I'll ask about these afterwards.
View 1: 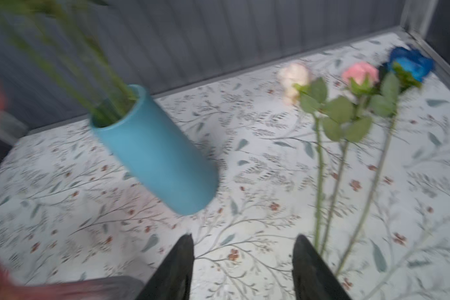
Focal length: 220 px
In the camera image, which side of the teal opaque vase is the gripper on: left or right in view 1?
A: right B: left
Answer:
A
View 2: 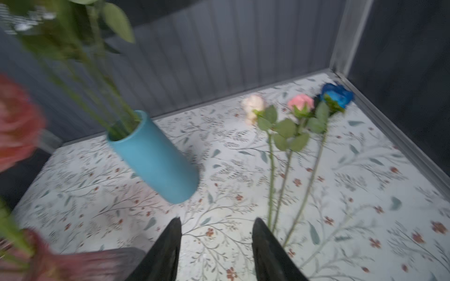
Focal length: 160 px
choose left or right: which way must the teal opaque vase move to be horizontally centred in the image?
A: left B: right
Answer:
B
